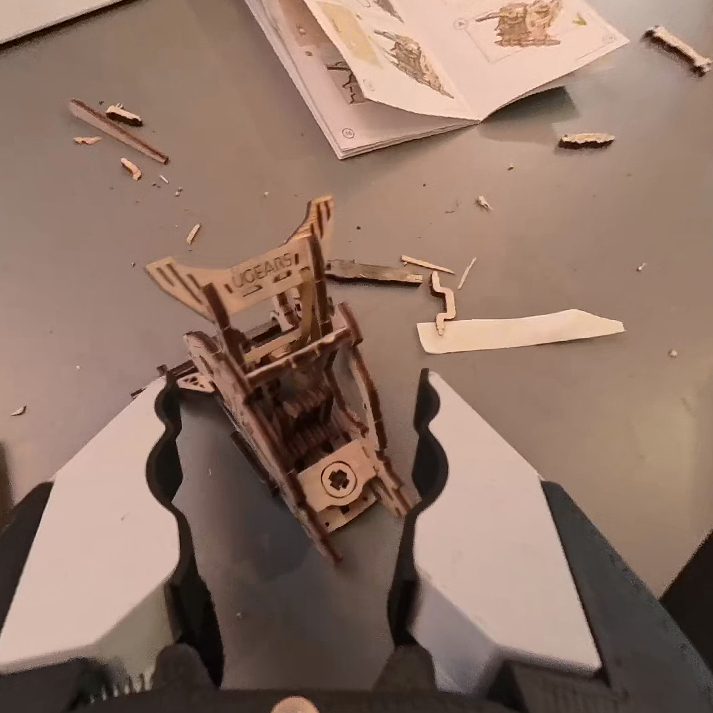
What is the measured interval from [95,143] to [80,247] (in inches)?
2.35

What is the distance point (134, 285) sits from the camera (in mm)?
186

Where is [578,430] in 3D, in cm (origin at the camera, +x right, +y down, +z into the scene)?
(9.5, 3.6, 20.6)

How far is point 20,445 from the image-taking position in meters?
0.15

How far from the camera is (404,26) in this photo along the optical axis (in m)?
0.29

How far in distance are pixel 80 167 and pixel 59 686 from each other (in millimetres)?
225

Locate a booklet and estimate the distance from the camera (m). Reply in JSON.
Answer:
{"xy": [417, 19], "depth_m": 0.299}

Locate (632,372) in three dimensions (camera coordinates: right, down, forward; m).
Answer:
(0.126, 0.011, 0.227)

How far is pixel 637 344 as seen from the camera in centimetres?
23.5

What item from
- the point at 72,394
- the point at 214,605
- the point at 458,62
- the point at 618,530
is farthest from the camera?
the point at 458,62

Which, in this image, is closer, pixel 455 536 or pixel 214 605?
pixel 455 536

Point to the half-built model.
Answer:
(284, 383)

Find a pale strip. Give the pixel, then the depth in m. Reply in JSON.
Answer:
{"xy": [516, 331], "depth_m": 0.221}

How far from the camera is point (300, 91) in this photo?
0.26 metres

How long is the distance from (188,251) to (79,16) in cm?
15.8

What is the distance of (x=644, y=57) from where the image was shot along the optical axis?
339 millimetres

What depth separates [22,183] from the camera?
0.20 m

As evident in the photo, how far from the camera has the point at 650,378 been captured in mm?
228

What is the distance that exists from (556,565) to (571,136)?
0.27 m

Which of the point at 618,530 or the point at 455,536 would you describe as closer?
the point at 455,536
